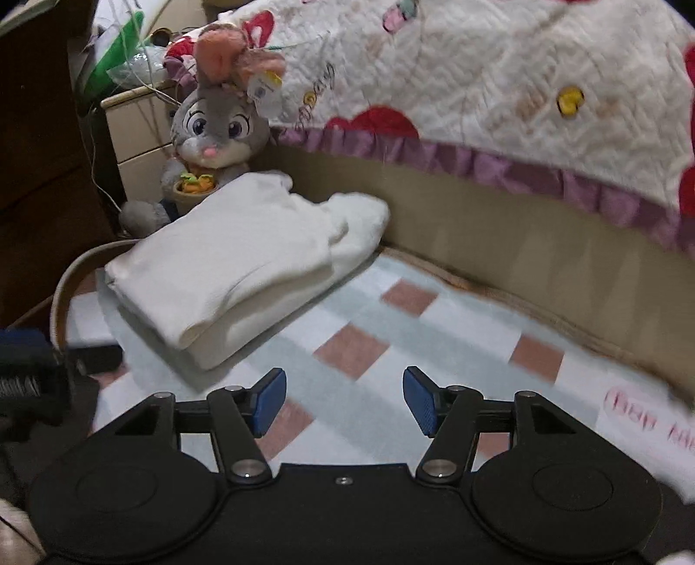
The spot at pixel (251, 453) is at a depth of 0.061 m.
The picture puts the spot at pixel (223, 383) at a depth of 0.359 m.
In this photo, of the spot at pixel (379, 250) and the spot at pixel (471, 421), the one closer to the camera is the spot at pixel (471, 421).
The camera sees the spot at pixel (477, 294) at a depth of 0.468 m.
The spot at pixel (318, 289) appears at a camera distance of 0.452 m.
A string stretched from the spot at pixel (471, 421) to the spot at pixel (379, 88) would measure 0.499 m.
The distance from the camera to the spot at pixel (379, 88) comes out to 0.420 m.
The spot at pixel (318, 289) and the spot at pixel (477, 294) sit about 0.242 m from each other.
